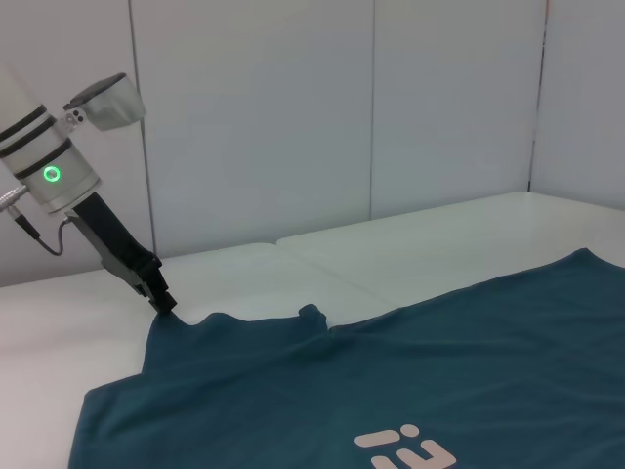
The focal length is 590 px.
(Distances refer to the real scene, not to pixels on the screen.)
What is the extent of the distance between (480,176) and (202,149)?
0.566 metres

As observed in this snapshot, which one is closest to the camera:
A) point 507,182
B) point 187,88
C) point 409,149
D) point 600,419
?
point 600,419

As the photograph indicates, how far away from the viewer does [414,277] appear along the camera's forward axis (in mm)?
774

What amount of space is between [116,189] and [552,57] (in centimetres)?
82.0

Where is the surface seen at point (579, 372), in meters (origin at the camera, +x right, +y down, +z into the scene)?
(0.230, 0.120, 0.526)

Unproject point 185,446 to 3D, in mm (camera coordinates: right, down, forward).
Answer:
(-97, 152, 434)

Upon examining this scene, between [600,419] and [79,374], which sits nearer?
[600,419]

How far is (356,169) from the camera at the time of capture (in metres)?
1.009

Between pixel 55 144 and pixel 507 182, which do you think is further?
pixel 507 182

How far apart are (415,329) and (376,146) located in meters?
0.475

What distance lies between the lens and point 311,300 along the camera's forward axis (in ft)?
2.317

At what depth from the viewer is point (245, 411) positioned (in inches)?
18.64

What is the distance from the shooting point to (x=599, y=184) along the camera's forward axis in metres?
1.089

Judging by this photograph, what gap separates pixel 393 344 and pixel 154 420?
0.763 ft

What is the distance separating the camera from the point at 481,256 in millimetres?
846

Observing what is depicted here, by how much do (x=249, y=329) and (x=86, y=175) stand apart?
219mm

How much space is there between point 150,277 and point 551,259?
1.774 feet

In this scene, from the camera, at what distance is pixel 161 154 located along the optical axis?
0.836 meters

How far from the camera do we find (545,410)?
1.546 ft

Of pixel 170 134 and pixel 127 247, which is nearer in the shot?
pixel 127 247

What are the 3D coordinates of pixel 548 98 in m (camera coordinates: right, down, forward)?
(0.440, -0.265, 1.144)

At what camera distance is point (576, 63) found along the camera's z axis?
1079 mm

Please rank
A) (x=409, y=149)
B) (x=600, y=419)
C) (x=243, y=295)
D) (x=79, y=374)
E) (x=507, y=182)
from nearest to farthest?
(x=600, y=419)
(x=79, y=374)
(x=243, y=295)
(x=409, y=149)
(x=507, y=182)
